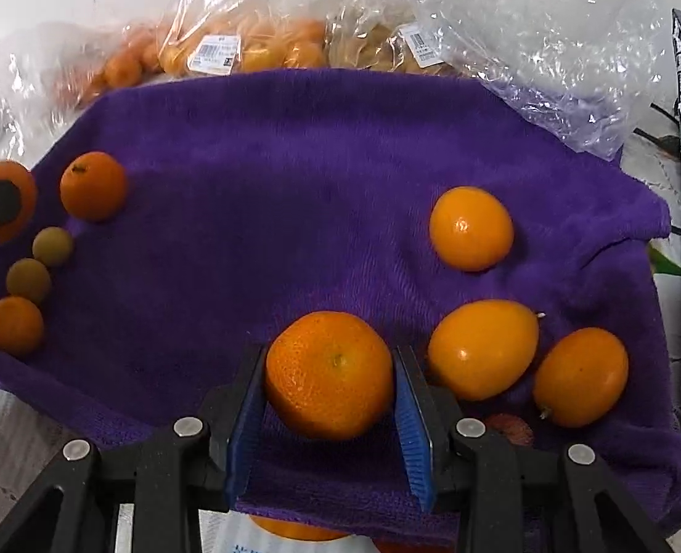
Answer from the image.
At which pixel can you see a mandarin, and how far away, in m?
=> (330, 374), 0.101 m
